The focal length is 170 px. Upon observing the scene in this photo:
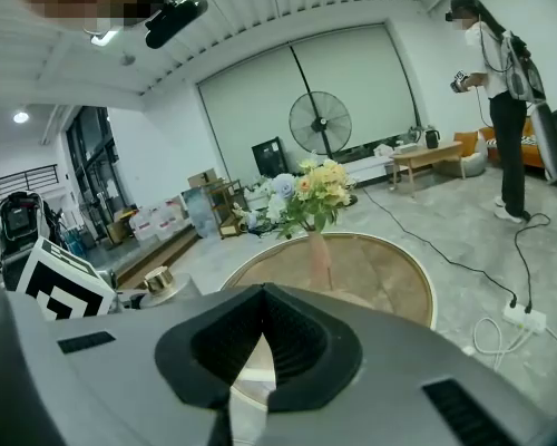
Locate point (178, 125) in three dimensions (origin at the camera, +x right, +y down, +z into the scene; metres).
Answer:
(-1.665, -1.616, 2.276)

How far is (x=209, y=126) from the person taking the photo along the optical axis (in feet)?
7.913

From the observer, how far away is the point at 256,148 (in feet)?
6.427

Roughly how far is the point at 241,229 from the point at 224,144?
1.502 metres

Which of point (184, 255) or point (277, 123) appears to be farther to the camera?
point (277, 123)

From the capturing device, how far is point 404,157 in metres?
1.475

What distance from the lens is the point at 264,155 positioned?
198.2 centimetres

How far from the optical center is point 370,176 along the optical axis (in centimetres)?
232.3

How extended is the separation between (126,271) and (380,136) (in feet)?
12.894

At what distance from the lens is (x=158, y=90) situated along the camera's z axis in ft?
6.478

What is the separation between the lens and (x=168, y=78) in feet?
6.161

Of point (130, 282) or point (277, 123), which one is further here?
point (277, 123)

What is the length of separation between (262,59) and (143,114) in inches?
93.92

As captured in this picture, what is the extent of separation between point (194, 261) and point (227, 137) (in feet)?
6.542

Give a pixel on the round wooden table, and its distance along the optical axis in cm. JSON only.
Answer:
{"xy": [389, 274], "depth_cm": 46.1}

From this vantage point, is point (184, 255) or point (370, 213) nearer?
point (370, 213)

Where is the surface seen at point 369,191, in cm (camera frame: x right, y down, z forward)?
(125.9, -41.4, 219.2)

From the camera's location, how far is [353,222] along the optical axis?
158.4 cm

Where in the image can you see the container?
(157, 281)
